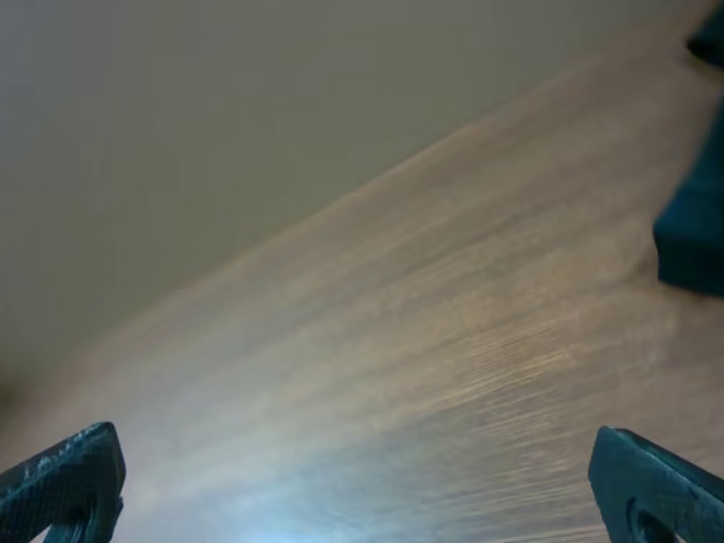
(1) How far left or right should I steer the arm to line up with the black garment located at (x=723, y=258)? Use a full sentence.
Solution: The arm's lateral step to align the jaws with the black garment located at (x=723, y=258) is 177 mm right.
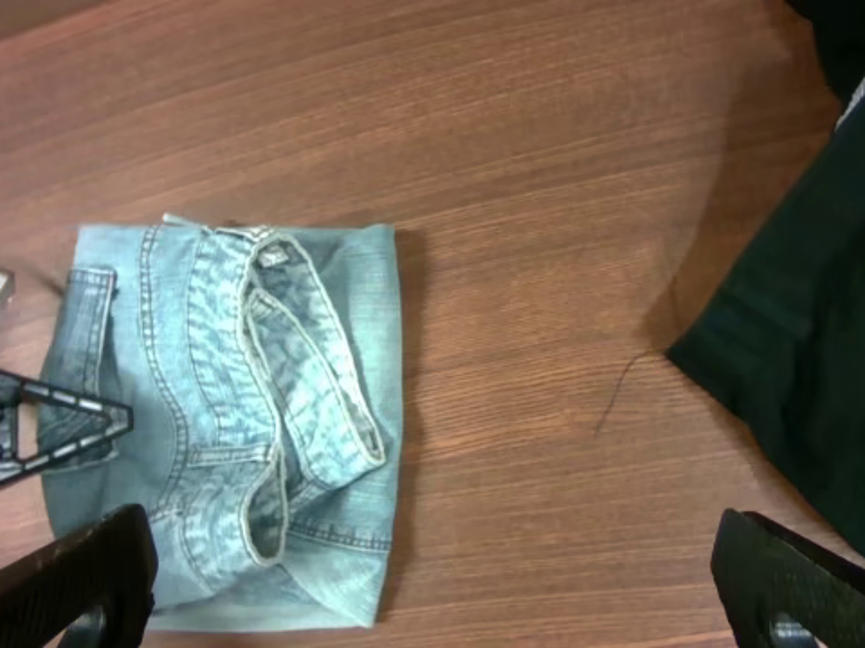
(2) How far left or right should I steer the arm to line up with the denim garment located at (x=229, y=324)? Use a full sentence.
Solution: The arm's lateral step to align the jaws with the denim garment located at (x=229, y=324) is 117 mm left.
